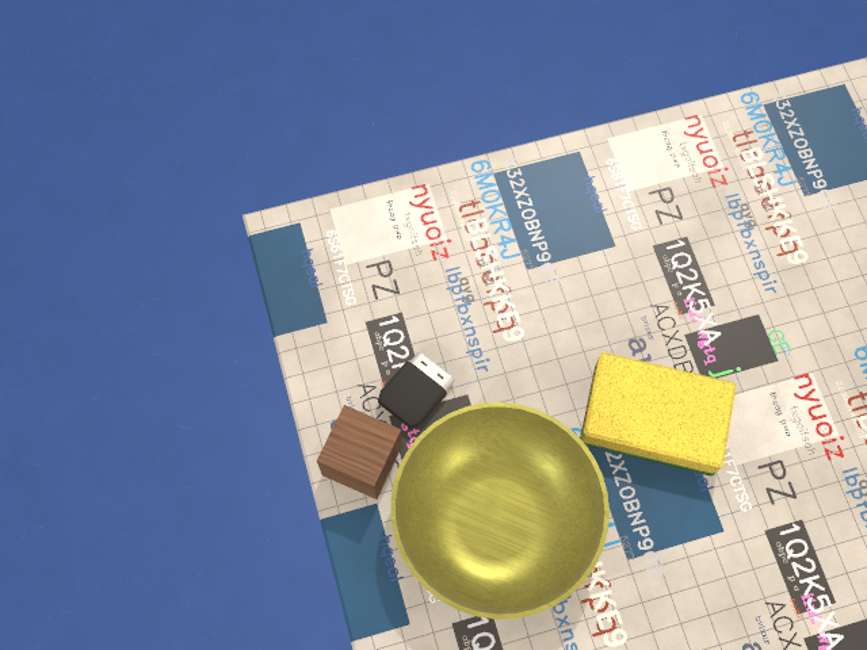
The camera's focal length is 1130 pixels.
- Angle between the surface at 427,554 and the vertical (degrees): 46
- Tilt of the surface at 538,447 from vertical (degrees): 45
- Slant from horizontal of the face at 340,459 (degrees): 0
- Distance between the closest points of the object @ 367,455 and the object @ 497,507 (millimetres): 9
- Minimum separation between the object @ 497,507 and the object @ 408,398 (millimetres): 23
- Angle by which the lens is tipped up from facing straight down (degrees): 21
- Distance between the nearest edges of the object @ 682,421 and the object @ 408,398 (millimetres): 90
